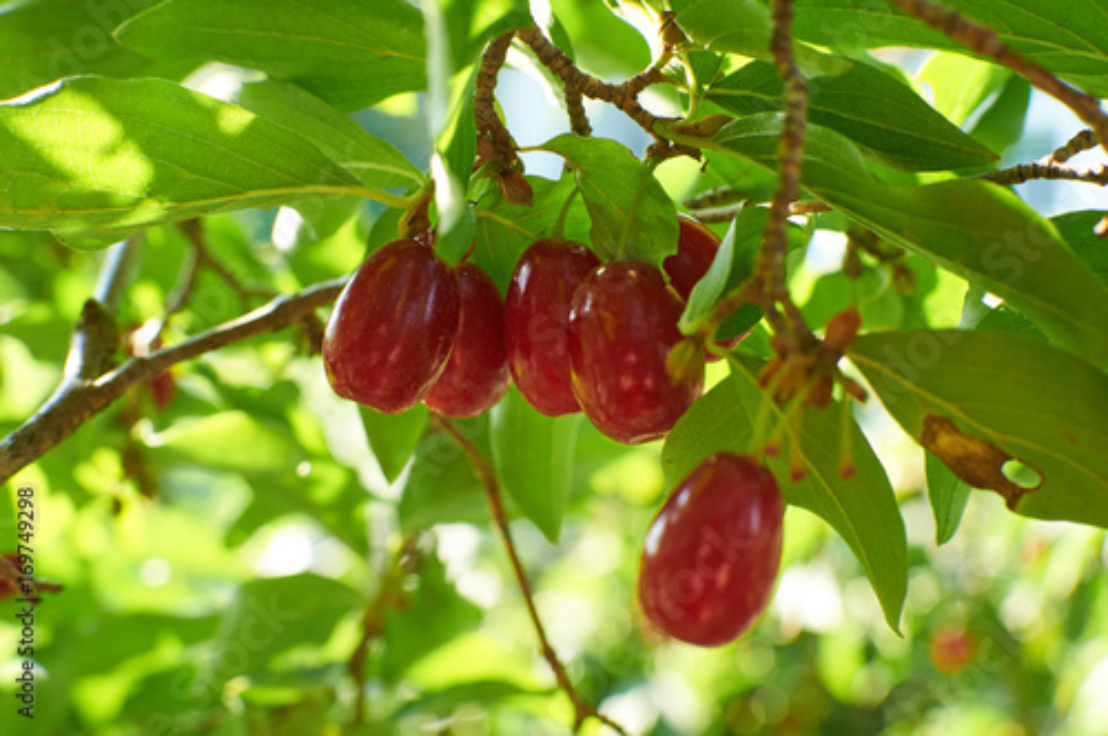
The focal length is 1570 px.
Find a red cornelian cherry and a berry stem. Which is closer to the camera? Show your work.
Red cornelian cherry: at (714, 553), depth ≈ 13.2 cm
Berry stem: at (634, 209), depth ≈ 15.9 cm
Compare the depths: 13.2 < 15.9
Answer: red cornelian cherry
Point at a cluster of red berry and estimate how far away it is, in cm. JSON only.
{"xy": [572, 373], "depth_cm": 15.2}
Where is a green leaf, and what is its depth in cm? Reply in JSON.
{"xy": [860, 114], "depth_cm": 15.9}
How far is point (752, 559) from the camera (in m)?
0.13
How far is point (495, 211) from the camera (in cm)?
17.6
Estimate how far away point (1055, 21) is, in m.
0.17
